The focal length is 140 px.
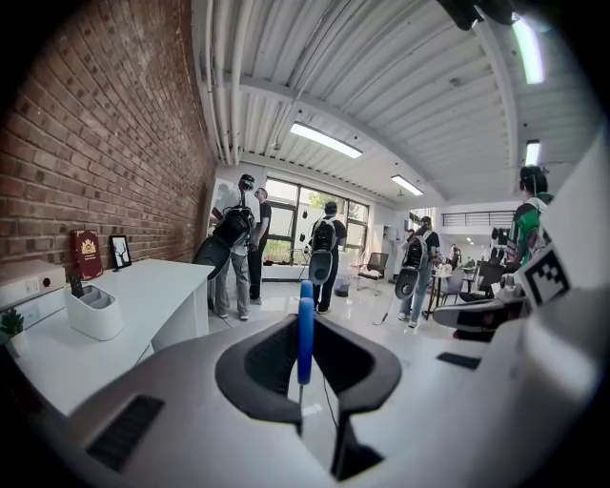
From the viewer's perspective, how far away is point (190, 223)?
5.956 feet

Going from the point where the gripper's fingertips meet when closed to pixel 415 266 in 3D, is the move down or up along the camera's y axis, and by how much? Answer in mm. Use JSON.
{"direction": "down", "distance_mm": 262}

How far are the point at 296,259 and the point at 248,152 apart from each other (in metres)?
2.939

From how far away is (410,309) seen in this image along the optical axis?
200.1 cm

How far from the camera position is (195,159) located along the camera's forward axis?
1539mm

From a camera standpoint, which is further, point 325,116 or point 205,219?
point 205,219

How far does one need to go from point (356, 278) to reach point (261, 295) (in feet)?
7.852

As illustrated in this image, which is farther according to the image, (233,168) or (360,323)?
(233,168)

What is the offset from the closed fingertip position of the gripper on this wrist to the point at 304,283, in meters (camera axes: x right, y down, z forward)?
(-0.008, -0.022, 0.004)

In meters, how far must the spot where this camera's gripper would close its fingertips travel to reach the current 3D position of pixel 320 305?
2.150

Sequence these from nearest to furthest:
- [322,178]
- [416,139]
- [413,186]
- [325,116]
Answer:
[325,116], [416,139], [413,186], [322,178]

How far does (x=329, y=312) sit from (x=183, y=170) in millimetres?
2793

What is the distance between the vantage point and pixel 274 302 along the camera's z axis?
2215 millimetres

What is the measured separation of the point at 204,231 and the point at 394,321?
344.8 cm

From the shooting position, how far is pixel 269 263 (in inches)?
135.87

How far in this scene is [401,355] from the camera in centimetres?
119.9

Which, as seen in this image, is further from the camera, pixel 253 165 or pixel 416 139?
pixel 253 165

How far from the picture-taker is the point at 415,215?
404.0cm

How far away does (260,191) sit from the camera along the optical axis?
82.79 inches

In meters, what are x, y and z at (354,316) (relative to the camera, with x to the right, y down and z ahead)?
(0.775, 1.127, 2.050)

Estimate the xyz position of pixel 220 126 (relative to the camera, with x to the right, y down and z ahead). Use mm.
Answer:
(-1217, -1729, 1562)

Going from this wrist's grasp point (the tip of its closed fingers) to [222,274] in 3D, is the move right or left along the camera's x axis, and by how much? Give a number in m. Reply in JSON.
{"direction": "left", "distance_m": 0.945}

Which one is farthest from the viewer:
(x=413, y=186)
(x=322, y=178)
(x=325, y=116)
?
(x=322, y=178)

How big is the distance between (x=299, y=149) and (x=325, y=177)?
119.5cm

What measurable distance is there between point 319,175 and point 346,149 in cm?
169.3

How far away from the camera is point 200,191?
203.1 cm

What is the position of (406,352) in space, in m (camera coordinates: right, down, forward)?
(1.202, 1.266, 1.250)
